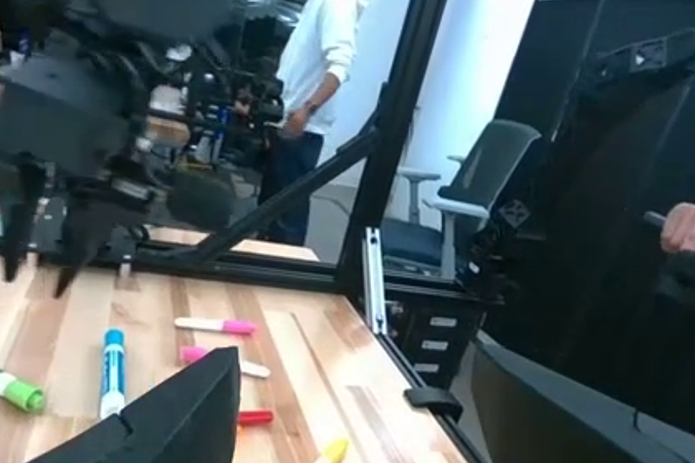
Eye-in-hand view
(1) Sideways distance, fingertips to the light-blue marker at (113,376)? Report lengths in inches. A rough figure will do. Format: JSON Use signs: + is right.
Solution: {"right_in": -7}
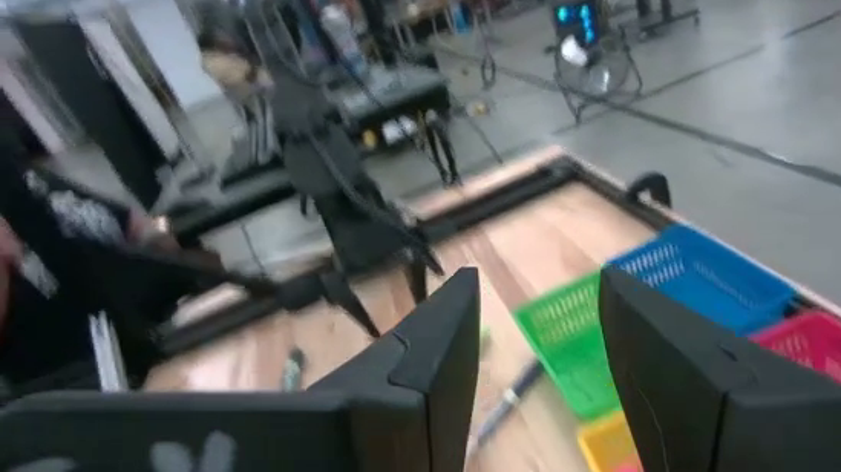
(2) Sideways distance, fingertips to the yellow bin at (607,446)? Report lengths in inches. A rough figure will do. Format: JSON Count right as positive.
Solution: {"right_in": 3}
